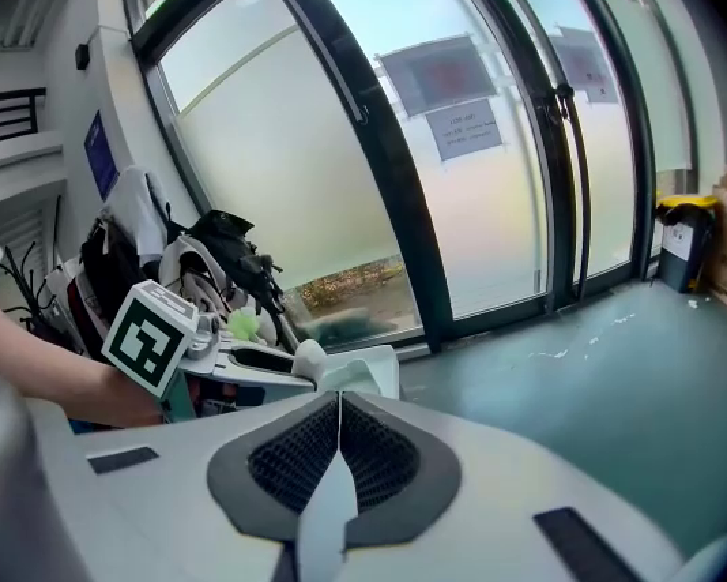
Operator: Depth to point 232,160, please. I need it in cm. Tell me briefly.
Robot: 83.9 cm, roughly.
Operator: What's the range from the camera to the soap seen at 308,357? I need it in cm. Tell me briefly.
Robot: It's 20.1 cm away.
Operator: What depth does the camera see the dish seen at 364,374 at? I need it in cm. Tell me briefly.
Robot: The depth is 26.7 cm.
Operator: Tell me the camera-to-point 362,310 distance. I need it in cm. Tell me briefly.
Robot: Its depth is about 140.0 cm.
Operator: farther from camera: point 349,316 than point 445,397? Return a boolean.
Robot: true
